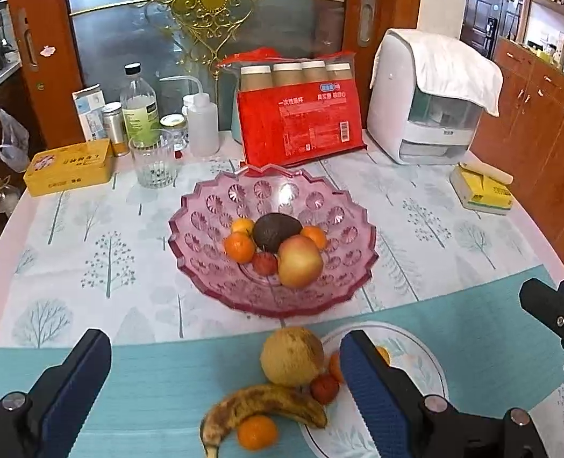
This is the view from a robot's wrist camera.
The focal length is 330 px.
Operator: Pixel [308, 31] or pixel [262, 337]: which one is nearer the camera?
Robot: pixel [262, 337]
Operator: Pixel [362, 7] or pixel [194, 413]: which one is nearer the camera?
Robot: pixel [194, 413]
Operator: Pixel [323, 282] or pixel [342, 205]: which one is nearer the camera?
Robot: pixel [323, 282]
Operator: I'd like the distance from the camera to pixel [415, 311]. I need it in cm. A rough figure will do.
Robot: 44 cm
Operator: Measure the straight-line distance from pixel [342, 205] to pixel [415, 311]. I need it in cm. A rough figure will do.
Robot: 19 cm
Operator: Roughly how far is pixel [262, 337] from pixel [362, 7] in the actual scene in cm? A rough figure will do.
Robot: 72 cm
